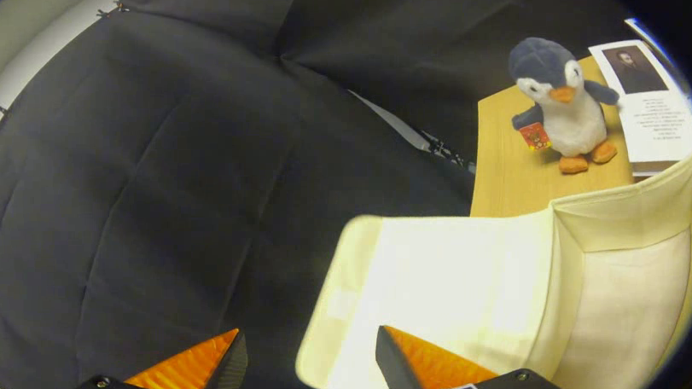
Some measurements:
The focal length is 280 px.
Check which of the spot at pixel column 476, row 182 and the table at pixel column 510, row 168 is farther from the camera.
spot at pixel column 476, row 182
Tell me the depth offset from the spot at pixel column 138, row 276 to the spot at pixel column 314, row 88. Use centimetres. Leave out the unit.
29.2
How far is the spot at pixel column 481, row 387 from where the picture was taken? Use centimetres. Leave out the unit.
6.4
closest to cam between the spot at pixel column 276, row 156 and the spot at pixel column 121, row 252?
spot at pixel column 121, row 252
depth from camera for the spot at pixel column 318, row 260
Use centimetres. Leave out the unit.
73.8
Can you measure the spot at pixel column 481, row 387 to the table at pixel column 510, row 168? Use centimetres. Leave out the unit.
51.0
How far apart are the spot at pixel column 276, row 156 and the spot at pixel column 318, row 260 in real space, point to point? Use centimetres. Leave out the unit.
34.7
